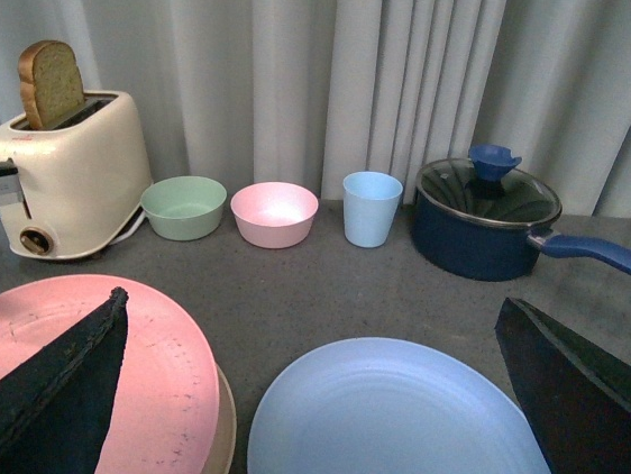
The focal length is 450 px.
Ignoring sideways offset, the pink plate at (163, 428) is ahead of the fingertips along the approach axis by 12 centimeters.
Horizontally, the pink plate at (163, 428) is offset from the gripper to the left.
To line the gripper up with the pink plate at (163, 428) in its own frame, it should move 9 centimeters left and 23 centimeters down.
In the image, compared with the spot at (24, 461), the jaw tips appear higher.
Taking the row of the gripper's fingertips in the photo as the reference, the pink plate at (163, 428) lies below it.
